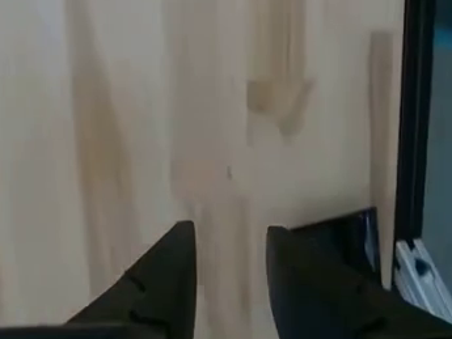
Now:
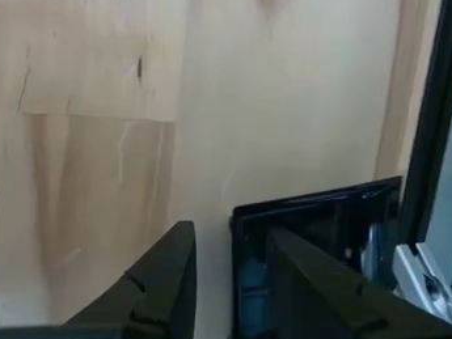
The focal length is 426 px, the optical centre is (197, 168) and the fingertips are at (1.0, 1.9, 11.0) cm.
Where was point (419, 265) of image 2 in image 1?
[415, 255]
